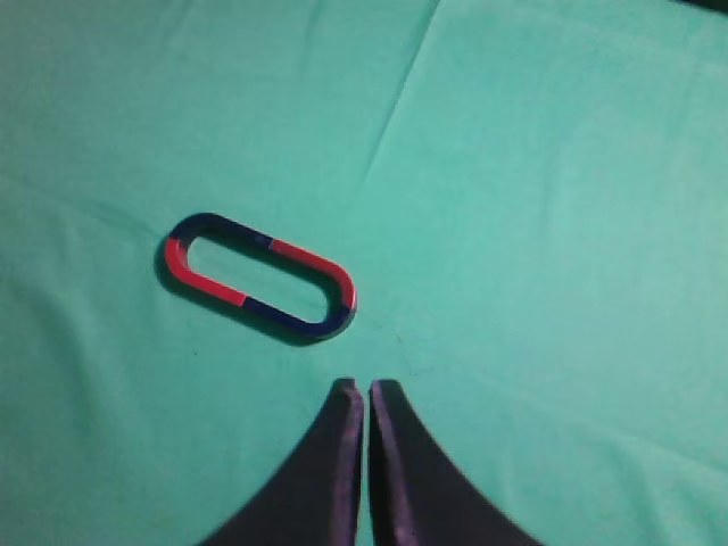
Along the camera's viewing axis, pixel 255,488 is 16 inches out.
Along the camera's viewing axis, pixel 319,513 is 3 inches out.
Along the camera's viewing axis, pixel 71,345 is 18 inches out.
Along the camera's viewing axis, pixel 114,408 is 17 inches out.
Along the camera's viewing axis, pixel 168,101 is 20 inches out.
